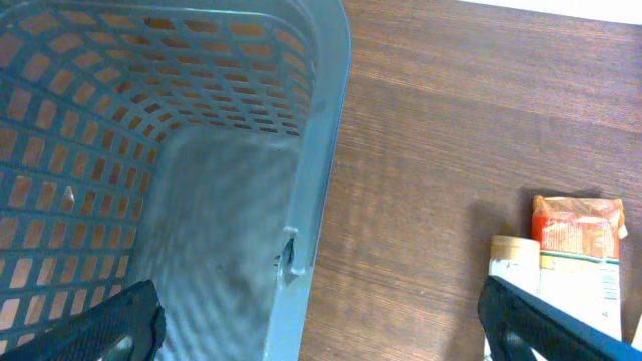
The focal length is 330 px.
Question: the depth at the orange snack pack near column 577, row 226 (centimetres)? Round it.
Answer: The camera is 36 centimetres from the orange snack pack near column 577, row 226.

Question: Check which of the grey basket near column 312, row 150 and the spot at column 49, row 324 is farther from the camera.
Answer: It's the spot at column 49, row 324.

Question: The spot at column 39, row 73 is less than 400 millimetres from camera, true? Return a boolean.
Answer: true

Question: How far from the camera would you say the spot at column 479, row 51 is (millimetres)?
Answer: 450 millimetres.

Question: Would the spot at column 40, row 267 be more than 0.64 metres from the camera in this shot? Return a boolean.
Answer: false

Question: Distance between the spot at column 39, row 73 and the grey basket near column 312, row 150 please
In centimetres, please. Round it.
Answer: Somewhere around 26 centimetres.

